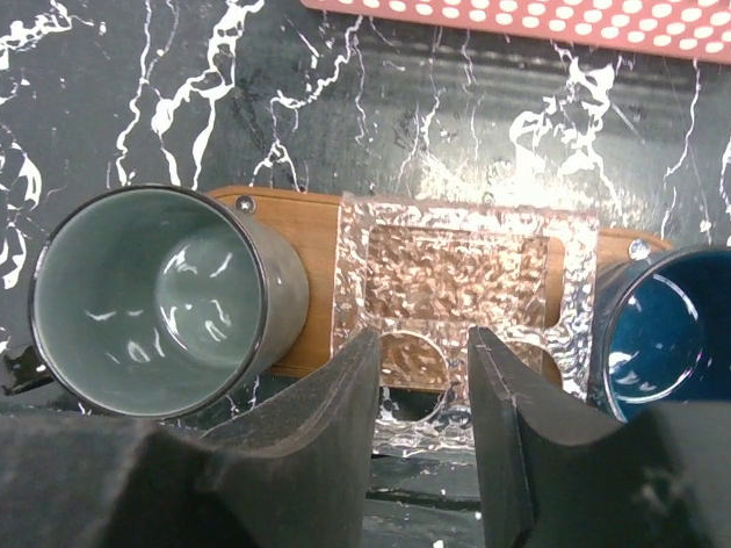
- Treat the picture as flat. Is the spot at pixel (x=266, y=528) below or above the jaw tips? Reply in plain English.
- In the picture, the spot at pixel (x=266, y=528) is below the jaw tips.
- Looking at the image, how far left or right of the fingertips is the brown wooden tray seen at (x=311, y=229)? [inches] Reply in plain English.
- With respect to the gripper tips, the lateral displacement of the brown wooden tray seen at (x=311, y=229) is 2.2 inches left.
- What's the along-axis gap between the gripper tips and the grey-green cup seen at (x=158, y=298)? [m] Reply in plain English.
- The forward distance from the fingertips along the gripper's axis to the grey-green cup seen at (x=158, y=298) is 0.077 meters.
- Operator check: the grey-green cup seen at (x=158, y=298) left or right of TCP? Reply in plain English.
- Relative to the end effector, the grey-green cup seen at (x=158, y=298) falls on the left.
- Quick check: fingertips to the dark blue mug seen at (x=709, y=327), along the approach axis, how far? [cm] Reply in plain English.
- Depth-wise, along the approach, the dark blue mug seen at (x=709, y=327) lies in front of the fingers by 6.0 centimeters.
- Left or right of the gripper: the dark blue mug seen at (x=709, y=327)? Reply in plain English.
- Relative to the end effector, the dark blue mug seen at (x=709, y=327) falls on the right.
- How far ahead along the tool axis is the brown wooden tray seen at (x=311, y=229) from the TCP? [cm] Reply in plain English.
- Along where the gripper points, the separation between its tips and the brown wooden tray seen at (x=311, y=229) is 11.4 centimeters.
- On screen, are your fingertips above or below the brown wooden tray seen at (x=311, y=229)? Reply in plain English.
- In the photo, the fingertips are below the brown wooden tray seen at (x=311, y=229).
